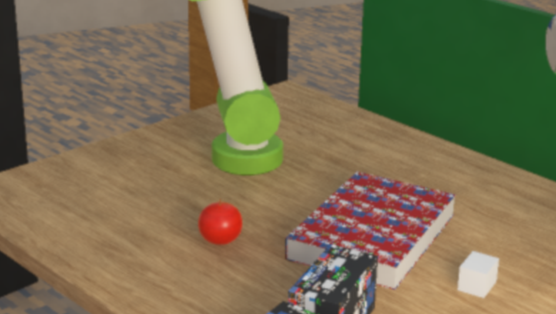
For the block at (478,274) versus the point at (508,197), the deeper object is the point at (508,197).
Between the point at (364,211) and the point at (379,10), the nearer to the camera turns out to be the point at (364,211).
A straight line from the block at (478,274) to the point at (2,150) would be 1.41 meters long.
